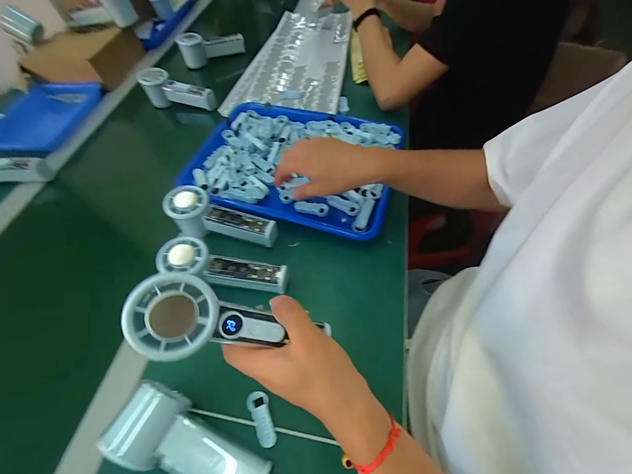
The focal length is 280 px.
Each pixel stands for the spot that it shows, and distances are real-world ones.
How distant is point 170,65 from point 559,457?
90.8cm

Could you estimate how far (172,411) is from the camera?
0.268 m

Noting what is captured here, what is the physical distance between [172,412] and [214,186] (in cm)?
31.8

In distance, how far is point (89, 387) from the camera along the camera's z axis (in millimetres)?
687

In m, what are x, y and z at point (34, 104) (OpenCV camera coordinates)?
(-0.600, -0.283, 0.602)

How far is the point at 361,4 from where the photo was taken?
775 millimetres

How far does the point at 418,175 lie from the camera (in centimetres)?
33.7

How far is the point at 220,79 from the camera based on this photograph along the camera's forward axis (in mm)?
757

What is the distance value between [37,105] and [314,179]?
2.227 feet

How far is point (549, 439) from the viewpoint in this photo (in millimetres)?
197

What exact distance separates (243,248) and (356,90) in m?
0.436

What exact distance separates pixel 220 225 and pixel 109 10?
593 millimetres

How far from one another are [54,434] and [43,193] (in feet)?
1.774

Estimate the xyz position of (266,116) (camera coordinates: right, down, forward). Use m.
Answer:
(-0.097, -0.237, 0.557)

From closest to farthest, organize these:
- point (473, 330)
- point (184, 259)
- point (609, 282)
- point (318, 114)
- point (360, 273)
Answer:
point (609, 282) < point (473, 330) < point (184, 259) < point (360, 273) < point (318, 114)

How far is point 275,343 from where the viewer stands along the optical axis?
0.733 ft

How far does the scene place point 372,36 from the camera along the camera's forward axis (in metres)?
0.581

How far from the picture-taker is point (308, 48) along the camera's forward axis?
2.333 ft

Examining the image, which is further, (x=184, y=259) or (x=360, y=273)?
(x=360, y=273)

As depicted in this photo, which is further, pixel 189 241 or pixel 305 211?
pixel 305 211

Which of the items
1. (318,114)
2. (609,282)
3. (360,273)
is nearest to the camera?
(609,282)

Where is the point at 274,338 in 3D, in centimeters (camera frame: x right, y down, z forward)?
(-3.3, 8.0, 22.3)

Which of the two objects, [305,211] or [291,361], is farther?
[305,211]
